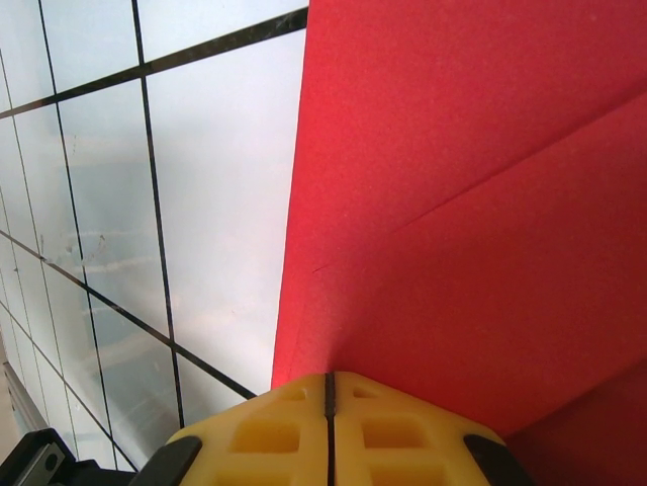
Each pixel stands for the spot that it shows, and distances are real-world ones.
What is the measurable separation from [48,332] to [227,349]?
276 millimetres

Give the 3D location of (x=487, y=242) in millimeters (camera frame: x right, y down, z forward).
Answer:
(26, -1, 62)

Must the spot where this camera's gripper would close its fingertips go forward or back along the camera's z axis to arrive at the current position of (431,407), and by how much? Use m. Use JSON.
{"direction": "back", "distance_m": 0.021}

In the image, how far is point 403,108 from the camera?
67 mm

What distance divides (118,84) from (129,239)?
0.198 feet

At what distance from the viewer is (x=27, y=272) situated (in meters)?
0.331

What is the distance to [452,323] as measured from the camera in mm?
69

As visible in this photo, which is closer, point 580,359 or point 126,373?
point 580,359

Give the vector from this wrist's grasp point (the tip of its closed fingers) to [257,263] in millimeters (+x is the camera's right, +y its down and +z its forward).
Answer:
(-20, -30, 15)

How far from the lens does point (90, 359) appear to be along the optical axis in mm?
247

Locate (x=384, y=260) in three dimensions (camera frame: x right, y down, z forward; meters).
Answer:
(0.012, 0.003, 0.076)

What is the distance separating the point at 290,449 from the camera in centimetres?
6.9

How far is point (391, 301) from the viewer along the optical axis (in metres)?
0.077

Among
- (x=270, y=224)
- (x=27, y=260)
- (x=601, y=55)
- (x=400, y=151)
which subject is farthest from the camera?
(x=27, y=260)

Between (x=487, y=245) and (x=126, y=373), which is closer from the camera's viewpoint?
(x=487, y=245)

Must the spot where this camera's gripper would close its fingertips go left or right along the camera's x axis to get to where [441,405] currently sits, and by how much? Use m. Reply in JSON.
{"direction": "right", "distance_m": 0.020}

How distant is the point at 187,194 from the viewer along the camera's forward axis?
0.127 m

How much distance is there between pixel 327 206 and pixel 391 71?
0.095 ft

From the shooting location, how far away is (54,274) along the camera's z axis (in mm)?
269

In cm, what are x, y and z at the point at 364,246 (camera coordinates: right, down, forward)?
(0.8, 0.0, 7.9)

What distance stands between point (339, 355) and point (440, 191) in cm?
4.4

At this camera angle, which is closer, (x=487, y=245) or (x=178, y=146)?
(x=487, y=245)

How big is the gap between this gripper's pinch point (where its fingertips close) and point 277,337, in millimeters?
22

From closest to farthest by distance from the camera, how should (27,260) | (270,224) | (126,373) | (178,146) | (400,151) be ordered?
(400,151), (270,224), (178,146), (126,373), (27,260)

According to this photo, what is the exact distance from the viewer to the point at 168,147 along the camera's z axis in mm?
129

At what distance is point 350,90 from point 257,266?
5.4 centimetres
